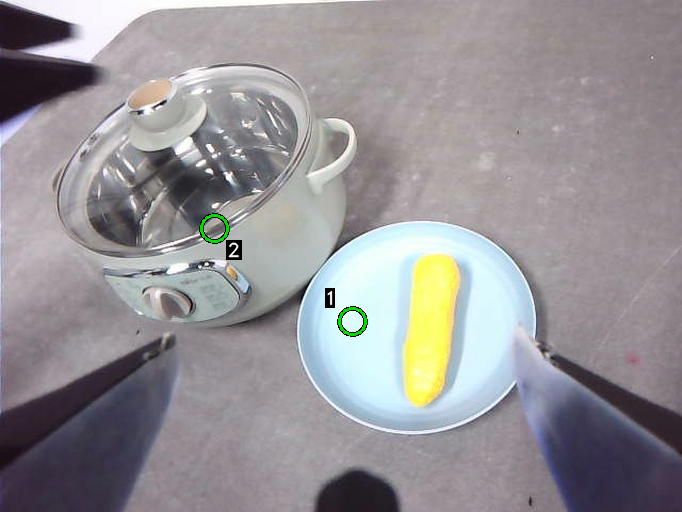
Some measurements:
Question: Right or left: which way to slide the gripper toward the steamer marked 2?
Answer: left

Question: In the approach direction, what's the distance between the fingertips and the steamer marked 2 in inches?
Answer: 9.0 inches

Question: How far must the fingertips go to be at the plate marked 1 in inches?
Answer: 12.1 inches

